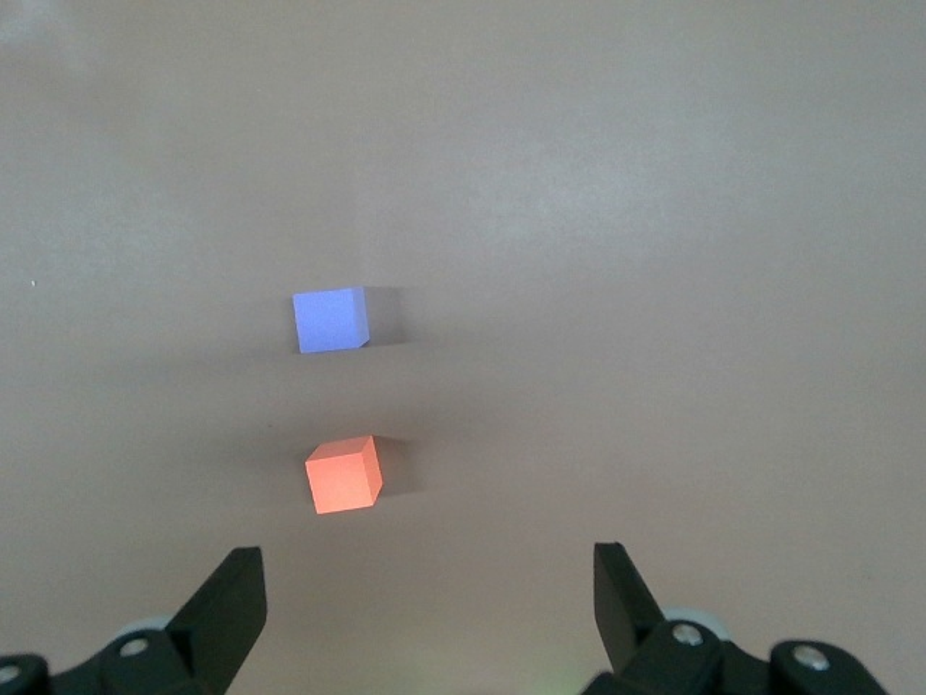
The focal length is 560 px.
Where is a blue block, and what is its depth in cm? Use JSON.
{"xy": [329, 314], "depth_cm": 56.1}
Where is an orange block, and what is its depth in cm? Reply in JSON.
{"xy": [345, 478], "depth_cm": 59.2}
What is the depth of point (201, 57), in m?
0.576
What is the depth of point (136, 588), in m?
0.692
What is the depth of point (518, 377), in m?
0.629
